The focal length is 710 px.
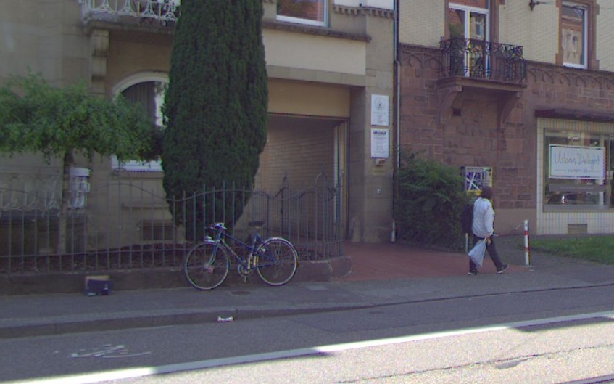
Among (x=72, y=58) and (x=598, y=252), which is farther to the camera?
(x=72, y=58)

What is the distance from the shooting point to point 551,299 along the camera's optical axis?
9.50 m

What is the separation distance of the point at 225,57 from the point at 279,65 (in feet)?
20.0

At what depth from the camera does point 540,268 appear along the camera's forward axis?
12.8 meters

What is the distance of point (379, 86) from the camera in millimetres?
18510

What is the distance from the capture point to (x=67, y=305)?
9140 millimetres

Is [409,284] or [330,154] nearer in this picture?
[409,284]

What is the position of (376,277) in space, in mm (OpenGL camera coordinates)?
(1153, -1342, -11694)

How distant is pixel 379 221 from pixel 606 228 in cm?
643

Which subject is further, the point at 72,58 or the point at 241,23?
the point at 72,58

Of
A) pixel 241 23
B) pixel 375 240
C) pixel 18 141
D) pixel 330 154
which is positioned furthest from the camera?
pixel 330 154

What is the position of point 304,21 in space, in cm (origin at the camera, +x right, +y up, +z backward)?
(-3, 406, -1796)

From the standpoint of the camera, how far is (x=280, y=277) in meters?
11.3

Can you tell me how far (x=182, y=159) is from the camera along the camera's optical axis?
11.5 m

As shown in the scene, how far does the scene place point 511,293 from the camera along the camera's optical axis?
1005 cm

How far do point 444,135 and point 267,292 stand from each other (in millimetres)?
10589

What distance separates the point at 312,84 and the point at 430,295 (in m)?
9.52

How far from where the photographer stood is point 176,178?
11487 mm

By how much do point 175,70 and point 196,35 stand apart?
0.62m

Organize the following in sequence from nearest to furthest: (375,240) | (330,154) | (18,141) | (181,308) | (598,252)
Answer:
(181,308), (18,141), (598,252), (375,240), (330,154)

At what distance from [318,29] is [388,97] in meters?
2.56

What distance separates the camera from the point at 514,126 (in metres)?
20.4

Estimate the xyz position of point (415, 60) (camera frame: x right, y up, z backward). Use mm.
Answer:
(2951, 3421, -19160)
